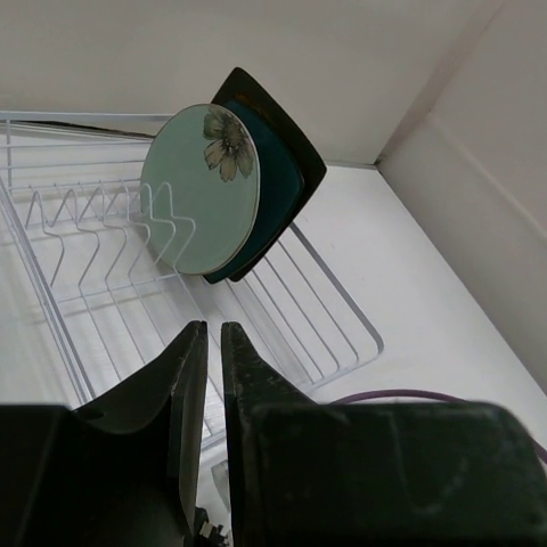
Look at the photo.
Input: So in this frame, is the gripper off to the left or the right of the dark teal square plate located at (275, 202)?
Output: left
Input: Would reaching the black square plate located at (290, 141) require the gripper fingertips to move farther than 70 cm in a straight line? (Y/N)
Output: N.
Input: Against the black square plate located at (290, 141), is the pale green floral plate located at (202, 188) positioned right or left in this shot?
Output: left
